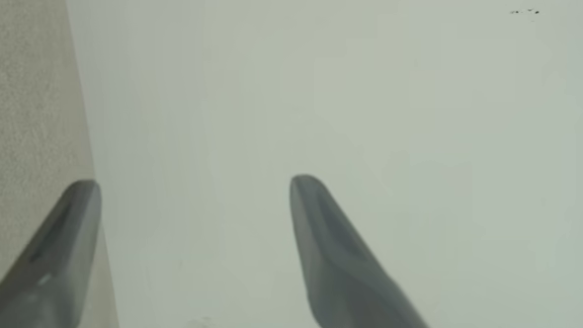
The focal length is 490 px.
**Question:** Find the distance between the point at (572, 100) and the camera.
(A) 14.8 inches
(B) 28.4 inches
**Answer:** (B) 28.4 inches

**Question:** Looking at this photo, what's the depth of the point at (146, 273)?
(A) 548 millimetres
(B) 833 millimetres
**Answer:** (B) 833 millimetres

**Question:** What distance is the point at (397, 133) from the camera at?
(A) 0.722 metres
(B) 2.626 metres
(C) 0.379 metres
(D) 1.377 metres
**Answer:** (A) 0.722 metres

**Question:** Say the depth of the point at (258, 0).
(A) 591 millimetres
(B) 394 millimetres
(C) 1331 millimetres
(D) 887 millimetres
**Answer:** (A) 591 millimetres

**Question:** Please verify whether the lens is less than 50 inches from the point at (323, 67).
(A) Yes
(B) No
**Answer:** (A) Yes

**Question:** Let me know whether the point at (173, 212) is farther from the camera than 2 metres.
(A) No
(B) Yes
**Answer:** (A) No

